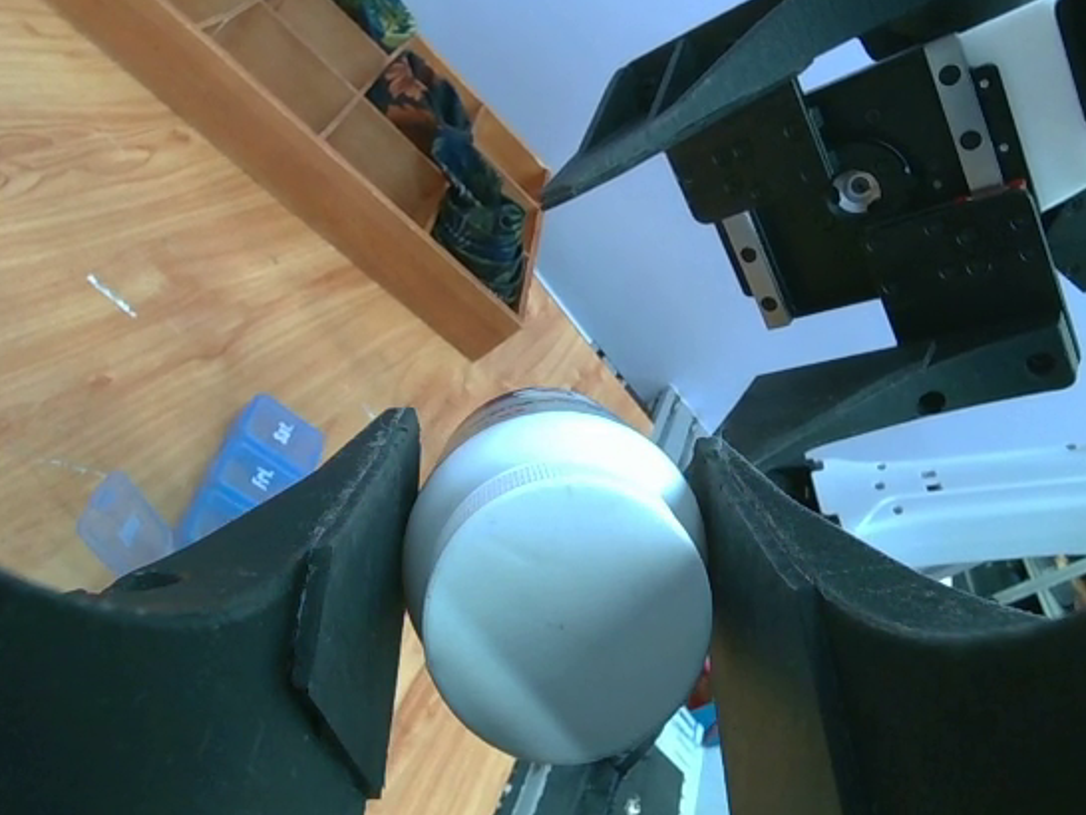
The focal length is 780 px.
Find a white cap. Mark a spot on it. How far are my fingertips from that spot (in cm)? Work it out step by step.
Where the fingertips would meet: pixel (569, 447), depth ≈ 14.9 cm
White cap: pixel (563, 623), depth ≈ 10.0 cm
Ahead = object depth - fingertip depth = 10.0 - 14.9 = -4.9 cm
Right of the fingertips ≈ 0.0 cm
Down from the fingertips ≈ 1.7 cm
Total distance = sqrt(ahead^2 + right^2 + down^2) = sqrt((-4.9)^2 + 0.0^2 + 1.7^2) = 5.2 cm
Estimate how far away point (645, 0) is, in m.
0.69
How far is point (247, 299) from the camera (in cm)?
41.5
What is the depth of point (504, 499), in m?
0.10
